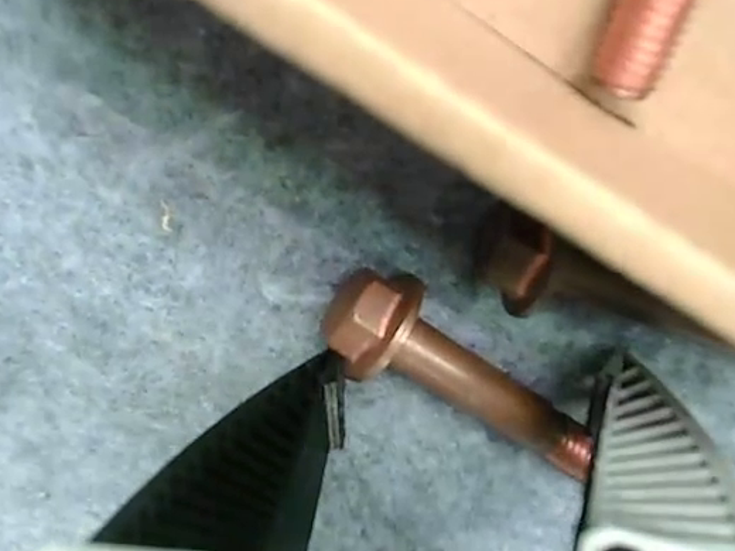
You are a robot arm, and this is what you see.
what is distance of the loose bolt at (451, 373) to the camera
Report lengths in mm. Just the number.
108

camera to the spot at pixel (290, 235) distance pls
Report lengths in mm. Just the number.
107

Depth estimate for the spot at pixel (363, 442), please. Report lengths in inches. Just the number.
5.0

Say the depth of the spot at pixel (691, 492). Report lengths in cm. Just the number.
8.3

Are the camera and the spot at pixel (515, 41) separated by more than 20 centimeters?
No

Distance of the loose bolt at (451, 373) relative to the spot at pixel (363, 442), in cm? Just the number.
2.9

